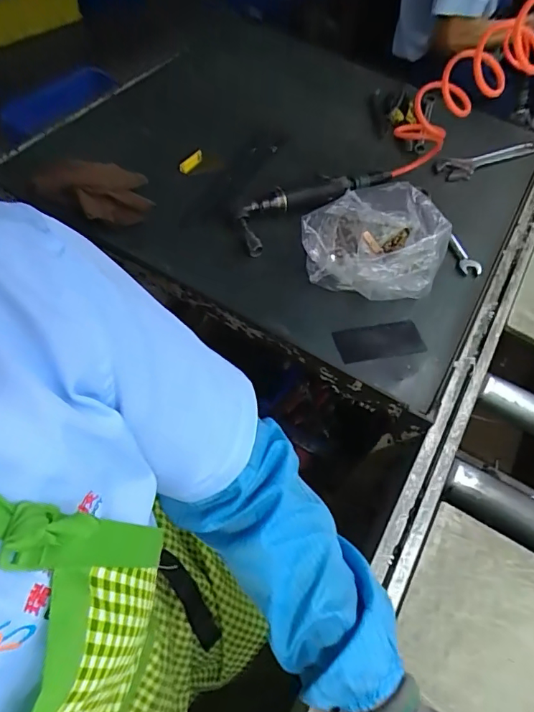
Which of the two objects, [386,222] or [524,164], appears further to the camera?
[524,164]

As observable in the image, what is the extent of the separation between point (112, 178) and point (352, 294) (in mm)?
425

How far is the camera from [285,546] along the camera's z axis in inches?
14.14

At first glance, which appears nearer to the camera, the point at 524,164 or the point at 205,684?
the point at 205,684

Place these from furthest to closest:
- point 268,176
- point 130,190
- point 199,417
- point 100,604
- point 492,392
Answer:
point 268,176, point 130,190, point 492,392, point 199,417, point 100,604

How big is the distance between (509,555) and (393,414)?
194 mm

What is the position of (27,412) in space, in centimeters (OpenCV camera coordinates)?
(-9.8, 2.3, 18.9)

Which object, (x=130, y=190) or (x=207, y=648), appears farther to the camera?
(x=130, y=190)

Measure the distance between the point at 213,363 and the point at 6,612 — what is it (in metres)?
0.189

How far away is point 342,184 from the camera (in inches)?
29.85

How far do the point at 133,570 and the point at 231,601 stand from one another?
339 millimetres

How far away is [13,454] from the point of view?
0.187 m

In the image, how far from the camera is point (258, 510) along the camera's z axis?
0.369 metres

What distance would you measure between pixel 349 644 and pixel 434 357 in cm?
39.2

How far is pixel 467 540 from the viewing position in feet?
1.644

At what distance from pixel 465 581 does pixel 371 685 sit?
0.199m

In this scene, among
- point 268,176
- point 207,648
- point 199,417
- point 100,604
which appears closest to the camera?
point 100,604

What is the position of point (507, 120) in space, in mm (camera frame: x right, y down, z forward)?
(512, -501, 981)

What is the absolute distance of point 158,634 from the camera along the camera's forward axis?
1.464 ft

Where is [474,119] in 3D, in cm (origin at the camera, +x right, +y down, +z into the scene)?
(44.2, -50.3, 98.1)

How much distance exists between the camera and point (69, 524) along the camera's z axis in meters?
0.198

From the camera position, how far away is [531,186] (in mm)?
830

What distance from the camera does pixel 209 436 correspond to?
0.318 meters
